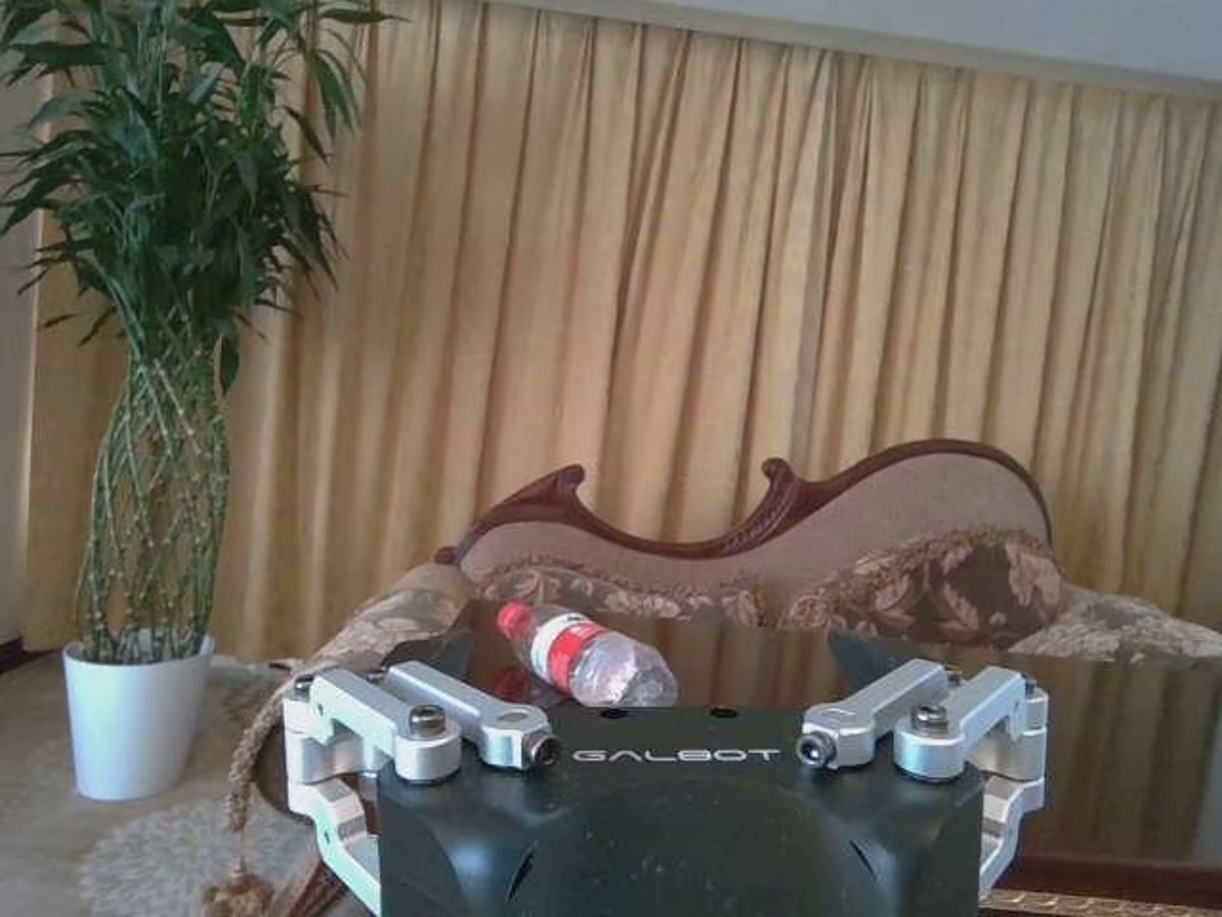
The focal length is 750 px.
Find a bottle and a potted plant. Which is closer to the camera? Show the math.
Bottle: pixel (596, 663), depth ~ 57.4 cm
Potted plant: pixel (159, 161), depth ~ 166.6 cm
Compare the depths: 57.4 < 166.6
Closer: bottle
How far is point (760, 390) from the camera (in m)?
2.57
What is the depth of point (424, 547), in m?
2.58
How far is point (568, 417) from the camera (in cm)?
256.6
